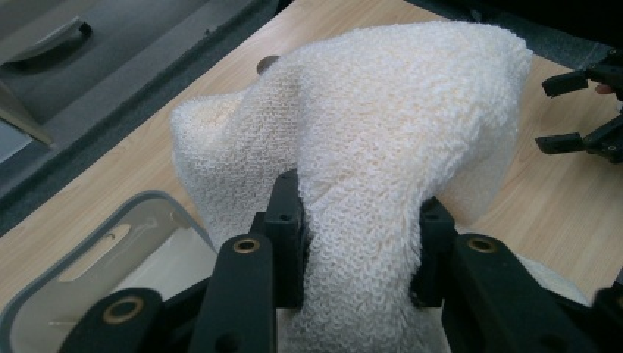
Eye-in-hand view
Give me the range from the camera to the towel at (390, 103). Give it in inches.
3.5in.
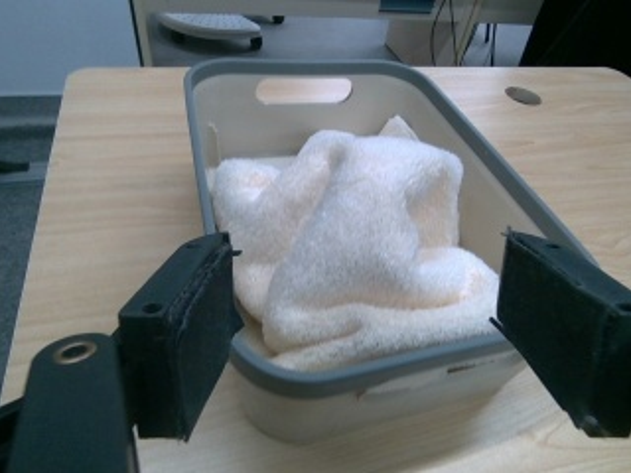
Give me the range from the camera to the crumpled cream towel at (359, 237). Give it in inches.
7.3in.
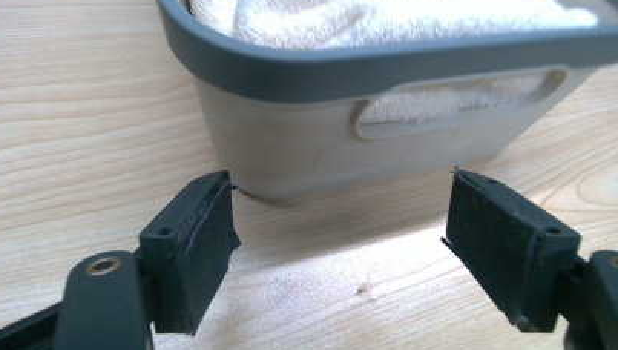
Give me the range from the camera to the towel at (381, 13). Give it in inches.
3.9in.
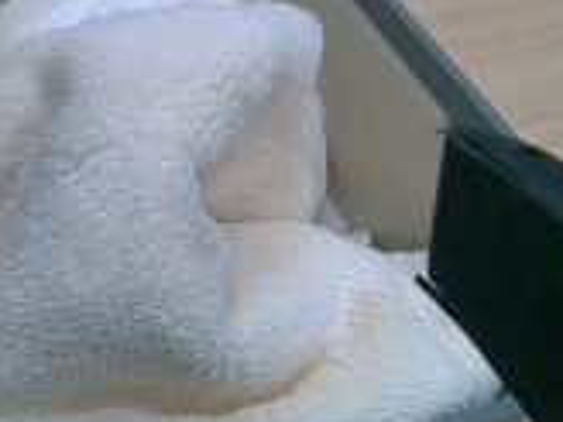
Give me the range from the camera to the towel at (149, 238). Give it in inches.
6.1in.
